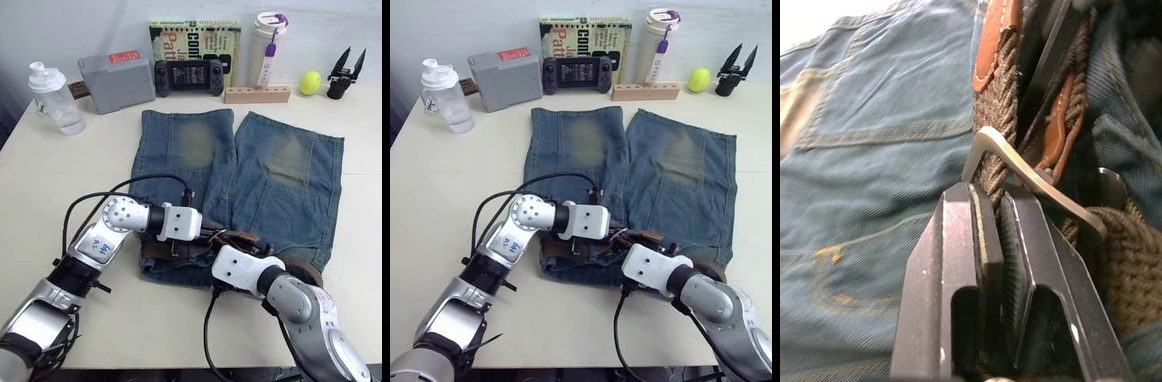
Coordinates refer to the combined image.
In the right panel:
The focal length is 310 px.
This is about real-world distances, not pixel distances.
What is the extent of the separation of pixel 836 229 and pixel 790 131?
0.145 m

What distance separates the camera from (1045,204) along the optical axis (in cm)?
8.2

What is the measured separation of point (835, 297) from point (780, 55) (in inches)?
14.13

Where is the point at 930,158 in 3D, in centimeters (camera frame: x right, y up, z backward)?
(-2.4, 1.9, -18.6)

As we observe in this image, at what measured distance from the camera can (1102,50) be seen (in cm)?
10.9

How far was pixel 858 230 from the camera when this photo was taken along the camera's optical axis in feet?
0.600

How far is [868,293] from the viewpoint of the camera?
157 millimetres

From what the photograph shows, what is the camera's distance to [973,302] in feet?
0.196

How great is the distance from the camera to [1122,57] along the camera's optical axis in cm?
11.0

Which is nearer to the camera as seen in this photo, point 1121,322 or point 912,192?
point 1121,322

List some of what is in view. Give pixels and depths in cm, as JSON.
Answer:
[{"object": "buckle", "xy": [1027, 171], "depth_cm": 7.9}, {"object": "braided belt", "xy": [1142, 267], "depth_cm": 7.6}]

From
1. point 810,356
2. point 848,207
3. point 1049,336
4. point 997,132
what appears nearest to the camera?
point 1049,336

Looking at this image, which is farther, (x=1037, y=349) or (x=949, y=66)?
(x=949, y=66)

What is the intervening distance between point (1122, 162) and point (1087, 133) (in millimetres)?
15

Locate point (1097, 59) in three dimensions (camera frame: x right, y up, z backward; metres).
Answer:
(0.044, 0.046, -0.109)

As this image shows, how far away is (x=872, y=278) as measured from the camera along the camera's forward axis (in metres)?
0.161

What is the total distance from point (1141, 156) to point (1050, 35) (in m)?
0.049

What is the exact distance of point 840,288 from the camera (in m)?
0.164
